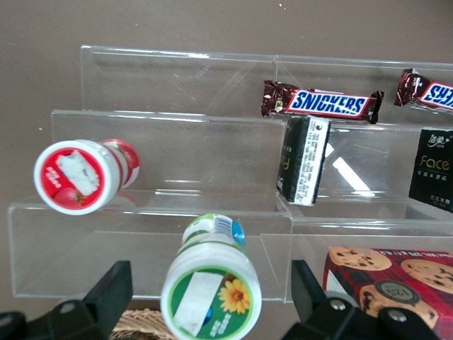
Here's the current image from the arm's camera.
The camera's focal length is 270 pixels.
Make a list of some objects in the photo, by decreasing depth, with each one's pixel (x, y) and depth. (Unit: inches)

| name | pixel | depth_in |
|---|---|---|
| brown wicker basket | [146, 324] | 13.7 |
| Snickers bar | [414, 89] | 13.0 |
| Snickers bar | [279, 98] | 12.9 |
| clear acrylic display stand | [195, 125] | 11.3 |
| small black box | [432, 183] | 10.2 |
| small black box | [306, 137] | 9.0 |
| white bottle red lid | [76, 177] | 7.6 |
| red cookie box | [420, 282] | 7.2 |
| white bottle green lid | [211, 290] | 5.7 |

